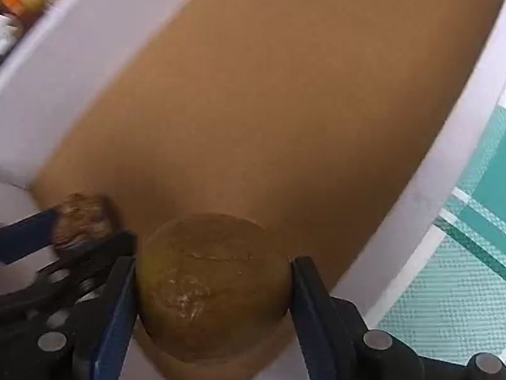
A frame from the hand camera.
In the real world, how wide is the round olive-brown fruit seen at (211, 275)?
4.3 cm.
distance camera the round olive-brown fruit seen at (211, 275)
9.7 cm.
